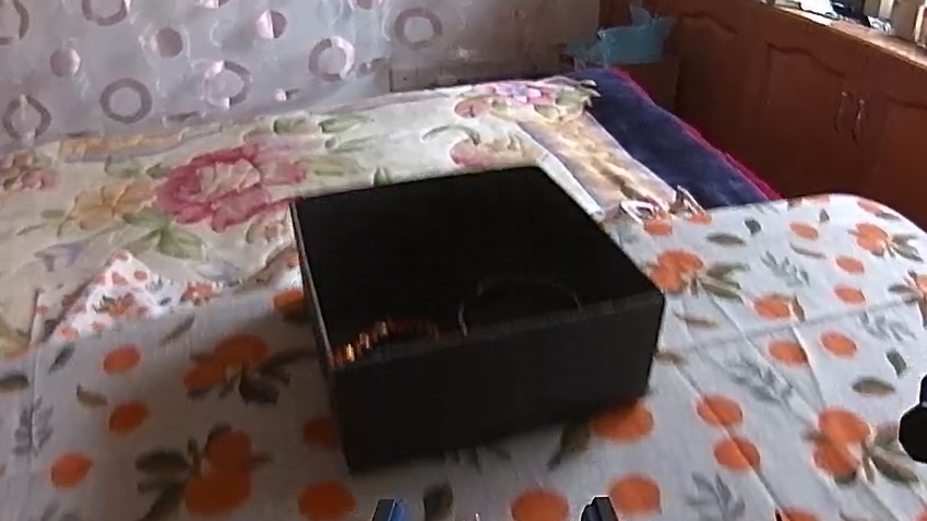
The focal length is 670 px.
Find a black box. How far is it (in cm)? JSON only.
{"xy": [409, 251], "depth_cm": 33.0}
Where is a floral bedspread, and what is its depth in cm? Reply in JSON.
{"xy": [113, 502], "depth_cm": 23.0}
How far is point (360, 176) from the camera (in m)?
1.056
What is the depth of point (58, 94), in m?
1.591
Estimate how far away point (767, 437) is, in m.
0.268
